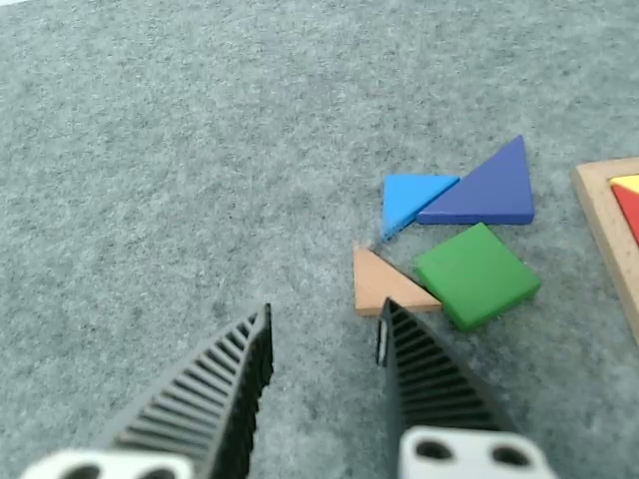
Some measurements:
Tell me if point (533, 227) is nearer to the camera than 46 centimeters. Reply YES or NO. YES
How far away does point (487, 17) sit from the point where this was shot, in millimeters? It's about 255 millimeters away.
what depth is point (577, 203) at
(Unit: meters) Roughly 0.194 meters.
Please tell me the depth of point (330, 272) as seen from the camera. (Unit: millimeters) 184 millimeters, roughly.
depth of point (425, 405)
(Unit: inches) I'd estimate 3.7 inches.
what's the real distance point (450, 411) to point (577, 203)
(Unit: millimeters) About 142 millimeters apart.
